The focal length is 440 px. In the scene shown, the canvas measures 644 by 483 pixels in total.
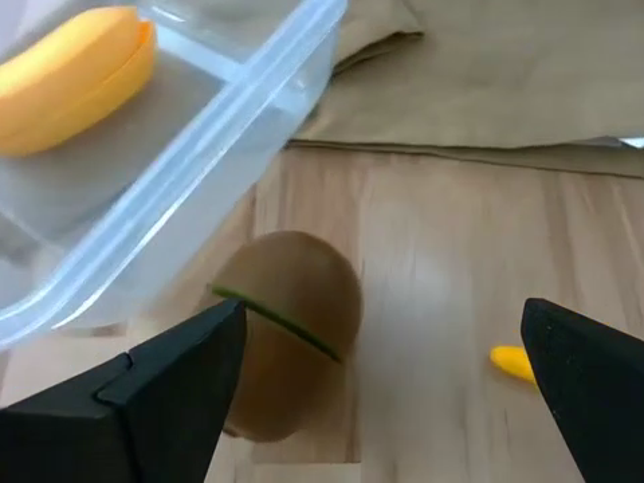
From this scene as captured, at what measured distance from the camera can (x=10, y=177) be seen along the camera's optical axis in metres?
0.203

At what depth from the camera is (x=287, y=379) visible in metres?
0.122

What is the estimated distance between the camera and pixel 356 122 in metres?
0.196

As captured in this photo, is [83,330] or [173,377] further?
[83,330]

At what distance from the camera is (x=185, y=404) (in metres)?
0.076

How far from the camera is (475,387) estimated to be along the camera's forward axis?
6.05 inches

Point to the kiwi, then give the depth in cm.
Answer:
(291,322), 12.2 cm

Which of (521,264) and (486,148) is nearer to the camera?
(521,264)

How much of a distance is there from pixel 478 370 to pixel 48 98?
0.654 feet

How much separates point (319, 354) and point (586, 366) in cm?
7.1

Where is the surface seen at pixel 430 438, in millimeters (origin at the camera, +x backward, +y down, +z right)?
(-149, 69, 38)

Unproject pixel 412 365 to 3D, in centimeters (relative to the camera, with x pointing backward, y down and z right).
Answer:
(-15.9, 4.6, 3.4)

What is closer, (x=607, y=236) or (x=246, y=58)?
(x=607, y=236)

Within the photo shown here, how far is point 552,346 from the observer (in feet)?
0.297

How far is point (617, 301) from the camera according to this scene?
159 mm

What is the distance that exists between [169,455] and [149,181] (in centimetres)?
6.8

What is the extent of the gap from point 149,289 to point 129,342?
0.022m

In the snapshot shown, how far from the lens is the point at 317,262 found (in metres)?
0.133
